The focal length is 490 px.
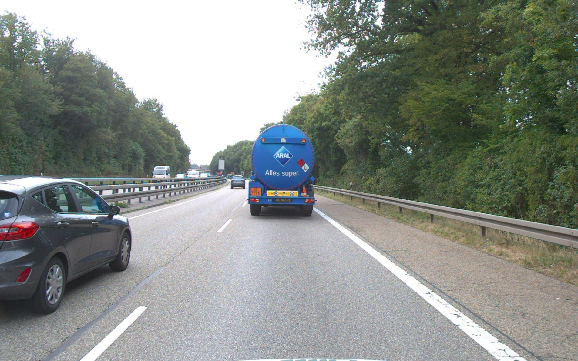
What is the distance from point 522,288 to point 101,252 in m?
5.97

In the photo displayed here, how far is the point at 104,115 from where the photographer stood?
2386 inches

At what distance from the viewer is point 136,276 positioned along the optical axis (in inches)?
294

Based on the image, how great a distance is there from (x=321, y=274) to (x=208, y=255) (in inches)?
107

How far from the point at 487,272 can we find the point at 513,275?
15.5 inches

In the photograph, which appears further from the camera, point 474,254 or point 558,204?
point 558,204

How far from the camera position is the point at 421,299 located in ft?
20.9

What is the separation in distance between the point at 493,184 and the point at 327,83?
1761cm

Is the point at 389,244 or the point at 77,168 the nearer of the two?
the point at 389,244

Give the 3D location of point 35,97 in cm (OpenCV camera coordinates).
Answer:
(-2490, -776, 4830)

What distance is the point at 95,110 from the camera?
2235 inches

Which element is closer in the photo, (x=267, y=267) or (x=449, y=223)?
(x=267, y=267)

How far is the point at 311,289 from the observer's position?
22.4 feet

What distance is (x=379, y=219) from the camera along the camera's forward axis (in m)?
17.9

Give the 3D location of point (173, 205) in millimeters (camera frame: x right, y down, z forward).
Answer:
(-5890, 1216, 24916)

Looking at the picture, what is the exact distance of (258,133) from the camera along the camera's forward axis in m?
19.7

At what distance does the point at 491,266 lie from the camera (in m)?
8.68

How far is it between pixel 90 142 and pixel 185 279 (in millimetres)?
74505

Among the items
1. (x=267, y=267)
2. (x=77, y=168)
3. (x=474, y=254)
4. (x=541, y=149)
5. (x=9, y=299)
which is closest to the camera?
(x=9, y=299)

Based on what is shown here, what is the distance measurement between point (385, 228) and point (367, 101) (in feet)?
69.5

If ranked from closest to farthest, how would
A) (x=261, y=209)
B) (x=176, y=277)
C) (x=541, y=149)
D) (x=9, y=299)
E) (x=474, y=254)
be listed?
1. (x=9, y=299)
2. (x=176, y=277)
3. (x=474, y=254)
4. (x=541, y=149)
5. (x=261, y=209)

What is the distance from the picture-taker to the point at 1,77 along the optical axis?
40.5m

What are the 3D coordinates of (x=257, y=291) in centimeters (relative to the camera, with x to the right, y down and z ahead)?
(-42, 142, 663)
